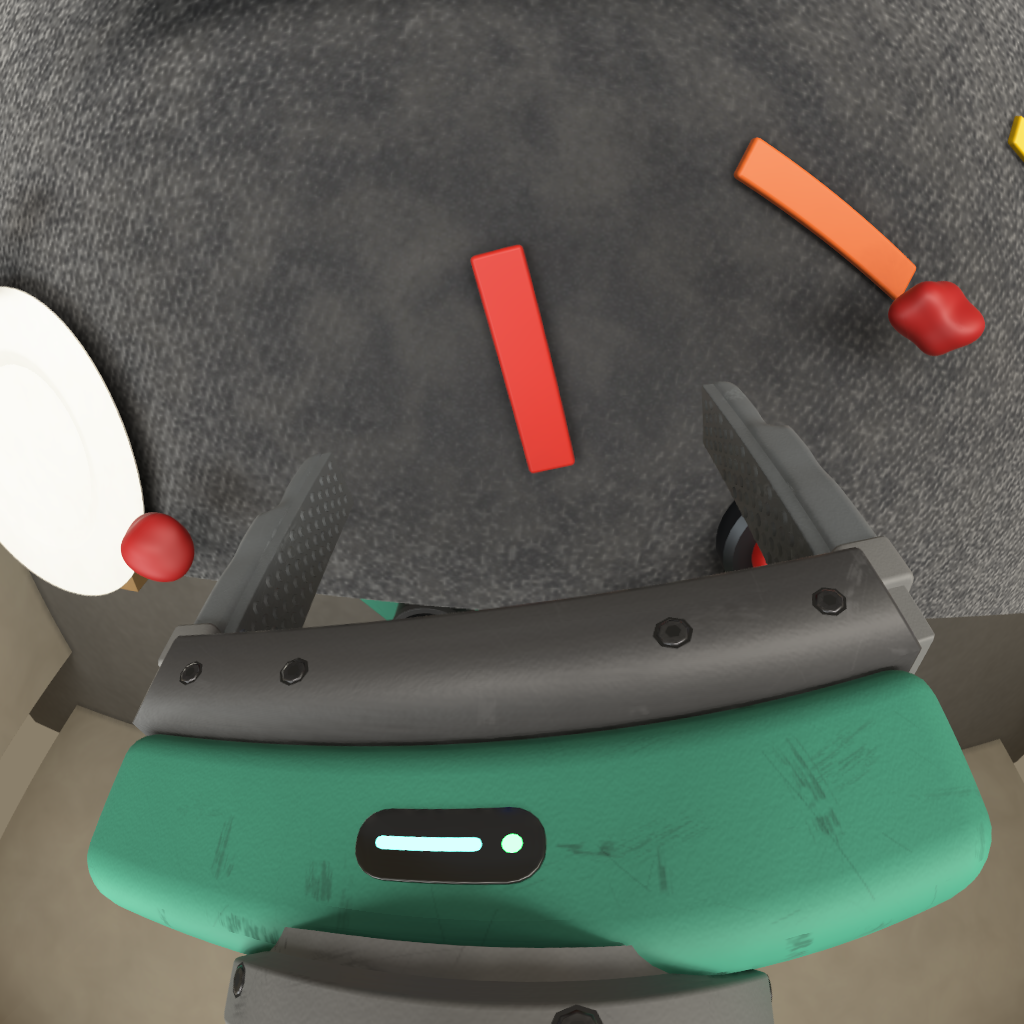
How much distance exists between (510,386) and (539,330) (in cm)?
4.1

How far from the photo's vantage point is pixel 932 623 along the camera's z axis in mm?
1600

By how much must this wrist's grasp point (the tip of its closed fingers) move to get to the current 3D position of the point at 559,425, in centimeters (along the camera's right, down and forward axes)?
(3.0, -3.6, 18.3)

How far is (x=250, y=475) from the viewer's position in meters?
0.372

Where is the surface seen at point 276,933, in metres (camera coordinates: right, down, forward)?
(-0.024, 0.042, 0.036)

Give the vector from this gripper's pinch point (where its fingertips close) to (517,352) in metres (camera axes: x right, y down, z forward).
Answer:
(0.002, -0.078, 0.159)

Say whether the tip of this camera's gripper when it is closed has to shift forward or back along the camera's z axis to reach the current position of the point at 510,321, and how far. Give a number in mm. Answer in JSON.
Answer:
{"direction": "forward", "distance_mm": 148}

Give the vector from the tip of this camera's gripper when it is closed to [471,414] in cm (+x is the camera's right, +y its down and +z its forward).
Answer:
(-2.8, -4.5, 19.2)

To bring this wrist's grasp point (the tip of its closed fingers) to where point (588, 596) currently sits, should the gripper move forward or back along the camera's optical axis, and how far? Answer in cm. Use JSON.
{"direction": "back", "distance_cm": 8.5}

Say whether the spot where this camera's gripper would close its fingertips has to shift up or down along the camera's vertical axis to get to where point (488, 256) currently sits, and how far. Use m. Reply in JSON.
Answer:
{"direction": "up", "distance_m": 0.129}

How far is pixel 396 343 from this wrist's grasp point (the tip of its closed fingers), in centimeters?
20.3

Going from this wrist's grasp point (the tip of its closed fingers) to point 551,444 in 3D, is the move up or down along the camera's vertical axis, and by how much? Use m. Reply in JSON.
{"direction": "up", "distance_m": 0.025}

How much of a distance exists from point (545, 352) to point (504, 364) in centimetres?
2.7

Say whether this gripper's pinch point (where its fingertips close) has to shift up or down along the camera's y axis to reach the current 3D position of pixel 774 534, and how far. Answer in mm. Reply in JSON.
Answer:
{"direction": "down", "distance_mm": 24}

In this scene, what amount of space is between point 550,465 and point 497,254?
0.143 m

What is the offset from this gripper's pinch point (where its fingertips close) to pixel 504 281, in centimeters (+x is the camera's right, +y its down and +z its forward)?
(-0.6, -11.6, 13.5)

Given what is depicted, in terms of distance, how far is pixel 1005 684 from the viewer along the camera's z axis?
1884mm

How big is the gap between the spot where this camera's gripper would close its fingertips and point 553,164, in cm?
21.2

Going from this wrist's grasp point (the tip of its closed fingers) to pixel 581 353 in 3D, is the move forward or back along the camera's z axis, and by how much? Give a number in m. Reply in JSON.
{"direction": "forward", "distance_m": 0.167}

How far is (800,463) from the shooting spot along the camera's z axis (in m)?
0.099
